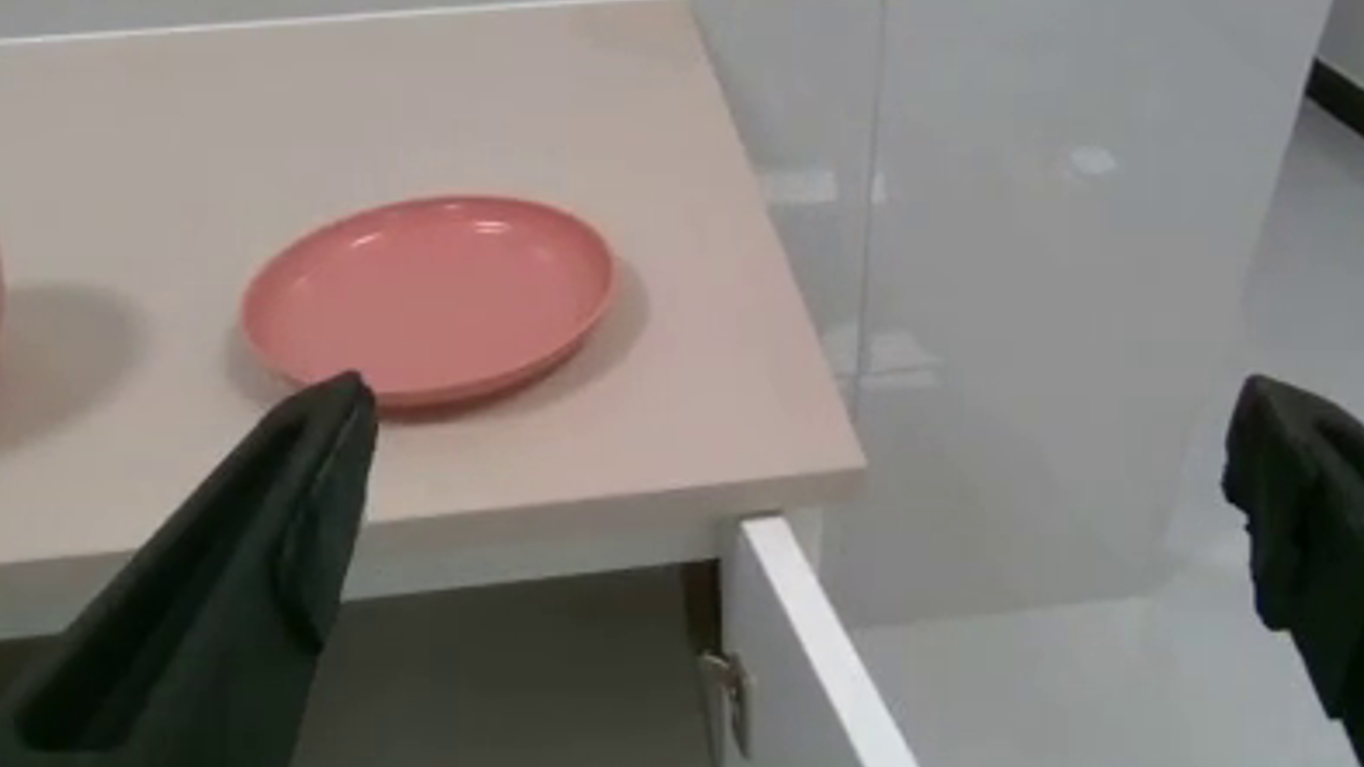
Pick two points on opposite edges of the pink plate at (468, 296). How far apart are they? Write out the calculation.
Real size ≈ 16.6 cm
Opposite edges: (243, 325), (612, 279)
Size in the image = sqrt((612 - 243)^2 + (325 - 279)^2) = 372 px
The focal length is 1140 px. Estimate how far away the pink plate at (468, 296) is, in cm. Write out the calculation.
Depth = focal length * real size / size in the image = 1140 * 16.6 / 372 = 50.9 cm
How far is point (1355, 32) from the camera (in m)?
2.180
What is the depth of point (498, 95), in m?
0.746
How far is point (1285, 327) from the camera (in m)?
1.767
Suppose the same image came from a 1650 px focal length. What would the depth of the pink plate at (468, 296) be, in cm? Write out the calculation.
Depth = focal length * real size / size in the image = 1650 * 16.6 / 372 = 73.6 cm
